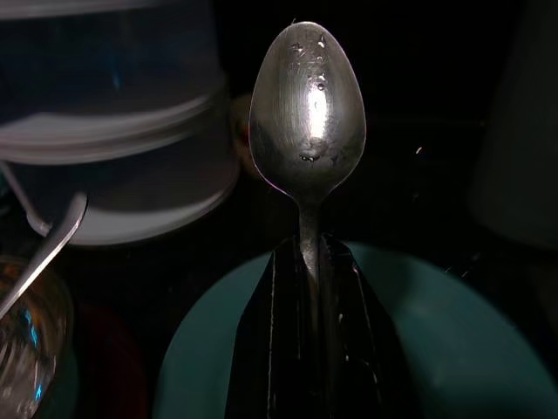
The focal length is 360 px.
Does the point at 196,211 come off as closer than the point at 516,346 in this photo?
No

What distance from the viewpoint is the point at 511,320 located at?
0.805ft

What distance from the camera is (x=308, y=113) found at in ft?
0.378

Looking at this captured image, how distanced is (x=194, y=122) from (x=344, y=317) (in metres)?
0.266

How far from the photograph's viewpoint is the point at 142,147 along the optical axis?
28.2 cm

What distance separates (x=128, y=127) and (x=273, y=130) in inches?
7.77

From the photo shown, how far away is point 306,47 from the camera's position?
0.119 metres

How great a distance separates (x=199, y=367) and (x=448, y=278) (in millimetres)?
176

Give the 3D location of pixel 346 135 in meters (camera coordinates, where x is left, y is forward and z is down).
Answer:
(-0.022, 0.116, -0.024)

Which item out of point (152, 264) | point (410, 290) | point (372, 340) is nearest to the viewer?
point (372, 340)

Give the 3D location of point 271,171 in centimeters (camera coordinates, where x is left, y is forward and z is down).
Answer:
(0.3, 12.0, -1.3)

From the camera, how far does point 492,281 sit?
0.275m

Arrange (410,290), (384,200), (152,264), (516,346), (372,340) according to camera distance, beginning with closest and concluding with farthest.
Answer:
1. (372,340)
2. (516,346)
3. (410,290)
4. (152,264)
5. (384,200)

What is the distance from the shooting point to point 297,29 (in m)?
0.121

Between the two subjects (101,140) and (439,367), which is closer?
(439,367)

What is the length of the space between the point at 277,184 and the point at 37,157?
24.4 cm

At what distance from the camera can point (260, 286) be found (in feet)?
0.273

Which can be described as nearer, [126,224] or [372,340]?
[372,340]

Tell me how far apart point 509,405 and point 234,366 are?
0.620 feet

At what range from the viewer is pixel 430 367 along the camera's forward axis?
0.213m

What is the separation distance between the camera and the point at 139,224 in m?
0.331

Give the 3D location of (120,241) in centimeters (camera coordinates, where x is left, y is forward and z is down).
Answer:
(14.4, 31.9, 2.9)

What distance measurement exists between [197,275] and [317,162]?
20.4 centimetres
